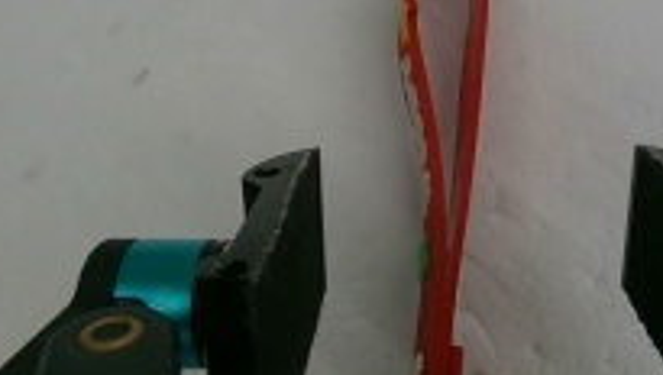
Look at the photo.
What's the depth of the point at x=428, y=205 in this frame?
approx. 0.141m
Which lies at the greater depth: the point at x=493, y=334 or the point at x=50, y=46?
the point at x=50, y=46
How far is the point at x=279, y=130 located from the point at x=428, y=205?
approx. 0.038m
the depth at the point at x=399, y=111?
approx. 0.151m
What's the camera's distance to the point at x=279, y=130?
approx. 0.155m
